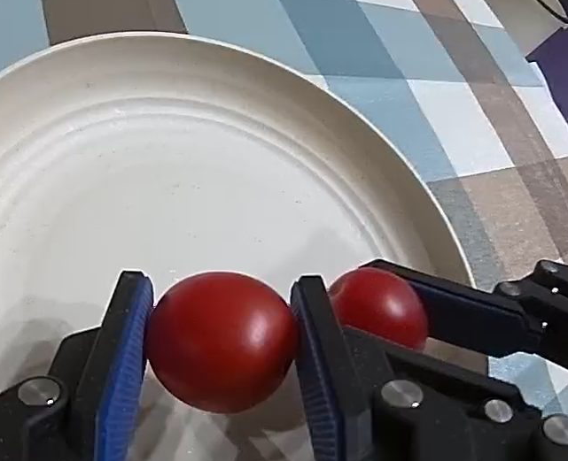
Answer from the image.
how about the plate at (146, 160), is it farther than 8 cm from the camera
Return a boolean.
True
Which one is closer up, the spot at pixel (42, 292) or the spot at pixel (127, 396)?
The spot at pixel (127, 396).
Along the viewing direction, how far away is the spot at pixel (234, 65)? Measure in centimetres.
19.6 cm.
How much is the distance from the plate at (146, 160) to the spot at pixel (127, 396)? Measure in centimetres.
10.3 cm.
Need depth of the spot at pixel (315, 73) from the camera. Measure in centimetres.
25.9 cm.
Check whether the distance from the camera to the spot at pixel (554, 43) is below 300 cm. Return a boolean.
True
